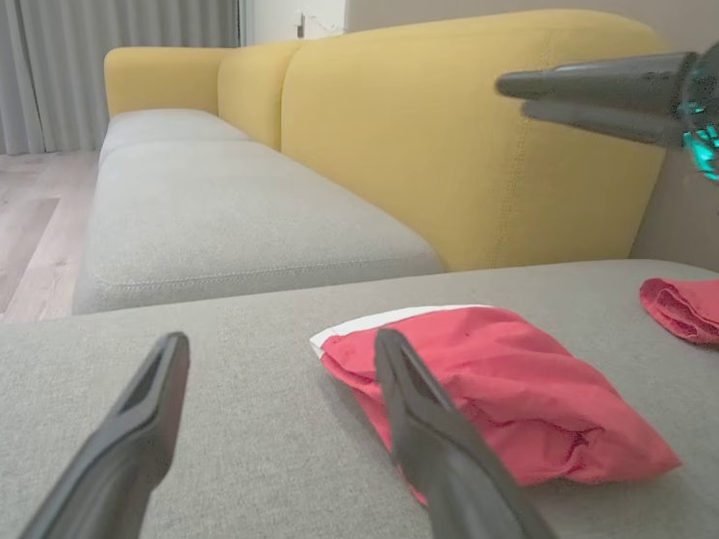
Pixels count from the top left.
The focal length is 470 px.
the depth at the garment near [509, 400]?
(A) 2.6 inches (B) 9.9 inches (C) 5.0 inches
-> (B)
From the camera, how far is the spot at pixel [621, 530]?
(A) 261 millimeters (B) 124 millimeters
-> (A)
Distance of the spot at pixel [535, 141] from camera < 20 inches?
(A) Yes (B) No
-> (B)
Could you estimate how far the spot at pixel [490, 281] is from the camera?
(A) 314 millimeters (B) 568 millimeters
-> (B)
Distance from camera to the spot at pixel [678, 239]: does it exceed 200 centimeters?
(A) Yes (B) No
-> (B)
